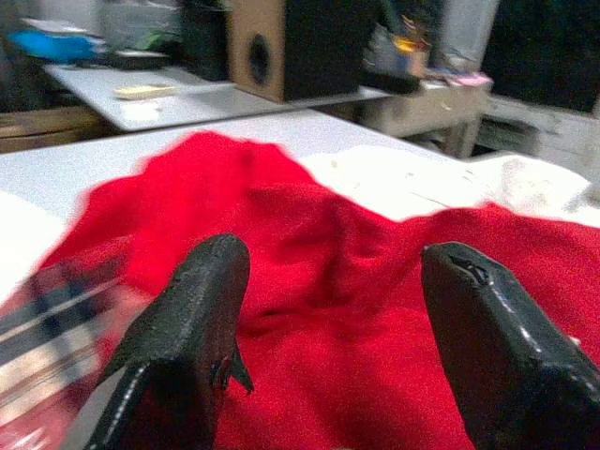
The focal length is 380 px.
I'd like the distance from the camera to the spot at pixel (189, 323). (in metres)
0.061

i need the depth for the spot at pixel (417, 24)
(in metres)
1.088

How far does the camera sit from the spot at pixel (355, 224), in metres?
0.162

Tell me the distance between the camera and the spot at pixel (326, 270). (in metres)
0.157

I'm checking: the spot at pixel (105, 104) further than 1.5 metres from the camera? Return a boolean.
false

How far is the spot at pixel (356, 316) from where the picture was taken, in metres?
0.153

